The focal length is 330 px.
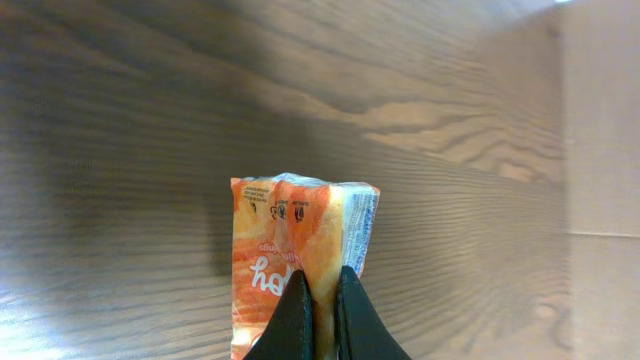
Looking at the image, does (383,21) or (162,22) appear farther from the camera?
(383,21)

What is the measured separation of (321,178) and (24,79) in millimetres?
144

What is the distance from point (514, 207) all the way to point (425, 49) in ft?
0.781

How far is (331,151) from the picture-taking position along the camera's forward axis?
21.1 cm

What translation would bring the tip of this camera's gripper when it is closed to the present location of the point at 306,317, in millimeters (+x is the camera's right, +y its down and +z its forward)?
(-2, -6, -27)

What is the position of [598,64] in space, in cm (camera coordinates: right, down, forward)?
(47.3, -19.2, 54.0)

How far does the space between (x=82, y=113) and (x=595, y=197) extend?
2.221 feet

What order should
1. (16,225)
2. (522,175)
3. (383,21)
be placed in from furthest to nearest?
(522,175), (383,21), (16,225)

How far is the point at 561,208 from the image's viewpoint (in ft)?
1.715

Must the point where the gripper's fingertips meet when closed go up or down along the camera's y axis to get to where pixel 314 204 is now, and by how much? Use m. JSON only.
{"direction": "up", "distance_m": 0.027}

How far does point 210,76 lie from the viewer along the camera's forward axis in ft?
0.529

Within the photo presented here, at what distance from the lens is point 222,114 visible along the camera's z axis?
164mm

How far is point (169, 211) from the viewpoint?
0.478 feet

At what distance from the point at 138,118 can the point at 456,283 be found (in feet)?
0.949

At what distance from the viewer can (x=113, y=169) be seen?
0.133 metres

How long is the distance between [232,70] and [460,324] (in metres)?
0.293

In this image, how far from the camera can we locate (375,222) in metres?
0.233

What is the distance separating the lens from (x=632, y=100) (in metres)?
0.507

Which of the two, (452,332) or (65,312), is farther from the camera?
(452,332)

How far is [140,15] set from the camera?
142 millimetres

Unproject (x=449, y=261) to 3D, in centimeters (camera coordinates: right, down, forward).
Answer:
(12.1, 7.6, 29.5)

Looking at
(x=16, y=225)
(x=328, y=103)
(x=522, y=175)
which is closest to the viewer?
(x=16, y=225)

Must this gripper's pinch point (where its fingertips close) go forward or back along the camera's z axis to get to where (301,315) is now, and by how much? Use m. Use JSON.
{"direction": "back", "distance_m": 0.028}

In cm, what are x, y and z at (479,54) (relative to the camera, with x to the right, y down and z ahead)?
(18.3, -14.0, 36.3)

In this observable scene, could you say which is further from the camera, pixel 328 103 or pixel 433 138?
pixel 433 138

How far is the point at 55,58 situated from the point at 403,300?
0.251 m

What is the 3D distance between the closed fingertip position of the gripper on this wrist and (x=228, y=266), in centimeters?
8.1
